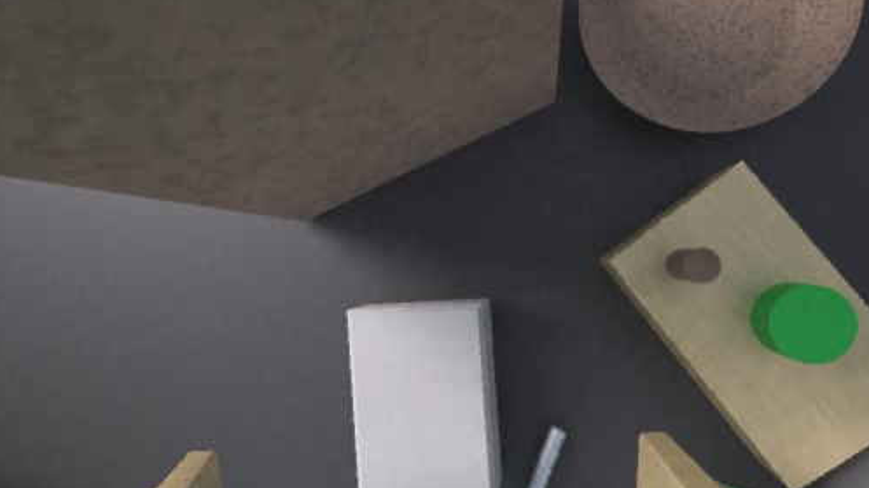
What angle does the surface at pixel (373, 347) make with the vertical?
approx. 90 deg

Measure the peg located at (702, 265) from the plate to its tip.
approx. 1.7 cm

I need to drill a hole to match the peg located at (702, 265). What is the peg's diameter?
approx. 0.8 cm

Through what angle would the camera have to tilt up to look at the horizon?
approx. 79 deg

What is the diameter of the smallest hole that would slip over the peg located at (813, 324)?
approx. 1.7 cm

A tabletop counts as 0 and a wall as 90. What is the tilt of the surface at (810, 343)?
approx. 0 deg

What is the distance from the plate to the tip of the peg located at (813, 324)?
approx. 1.1 cm

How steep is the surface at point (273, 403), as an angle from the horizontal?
approx. 0 deg

